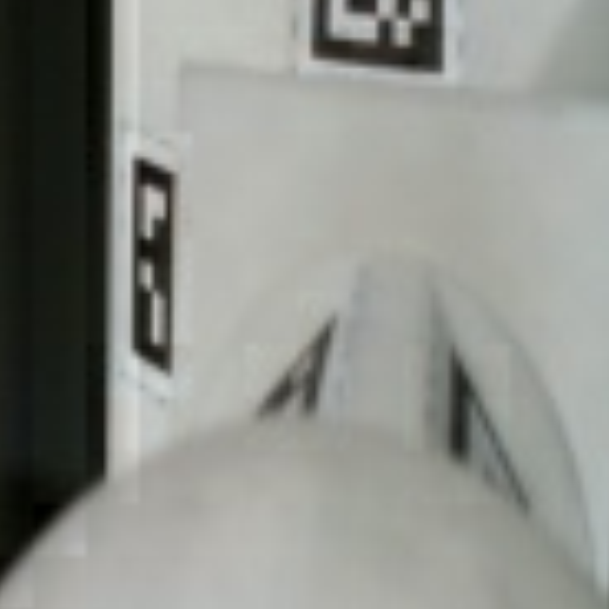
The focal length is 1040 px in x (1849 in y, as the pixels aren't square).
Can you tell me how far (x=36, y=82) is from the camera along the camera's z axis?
18.6 centimetres

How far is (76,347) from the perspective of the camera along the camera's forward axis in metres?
0.195

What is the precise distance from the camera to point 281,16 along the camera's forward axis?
16.6cm

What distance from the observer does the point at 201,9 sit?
167mm

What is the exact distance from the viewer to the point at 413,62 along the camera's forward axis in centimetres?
16.6

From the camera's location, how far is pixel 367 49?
16.6 cm

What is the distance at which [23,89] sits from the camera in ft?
0.611

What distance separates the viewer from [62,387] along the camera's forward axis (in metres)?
0.196
